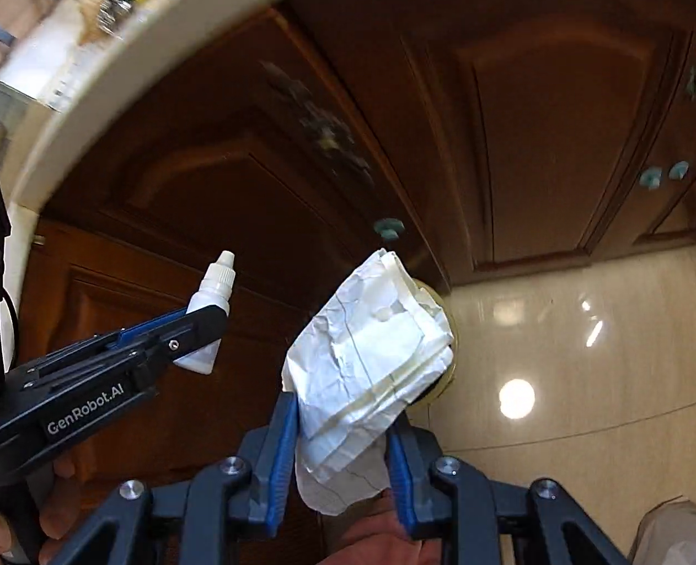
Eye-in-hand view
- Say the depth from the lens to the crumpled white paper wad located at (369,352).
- That's 11.0 cm.
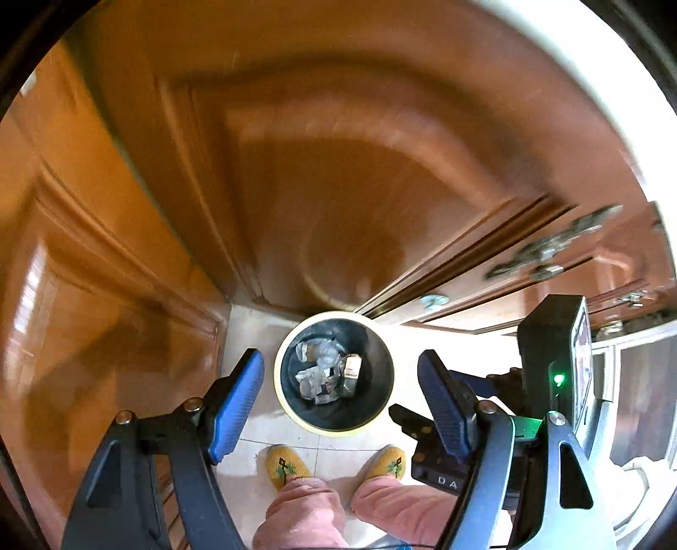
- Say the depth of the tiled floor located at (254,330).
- That's 65.5 cm.
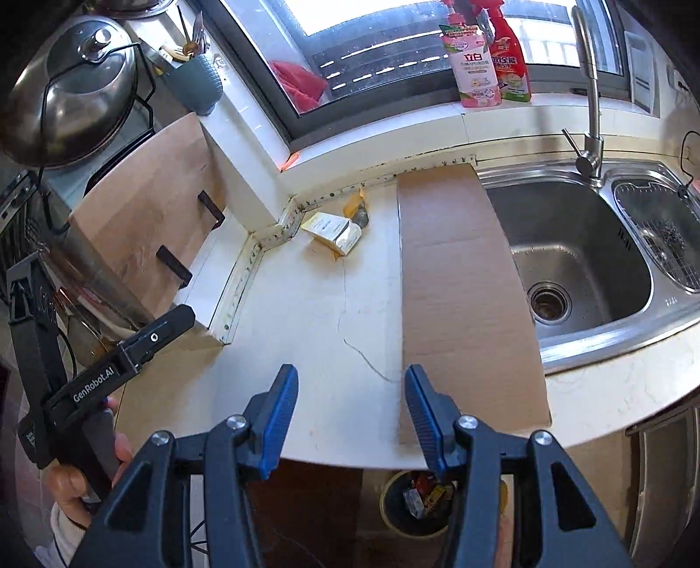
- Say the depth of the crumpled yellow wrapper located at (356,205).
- That's 47.4 cm.
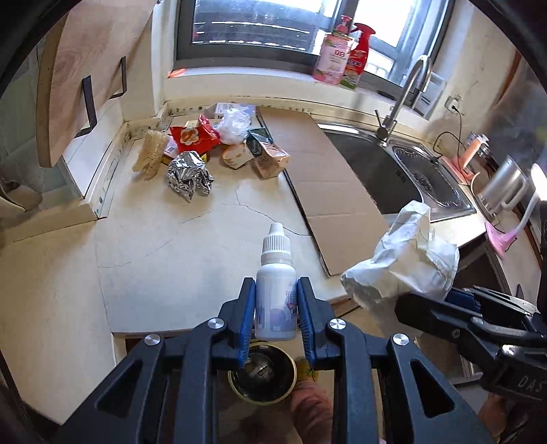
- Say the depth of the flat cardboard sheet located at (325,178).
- That's 39.3 cm.
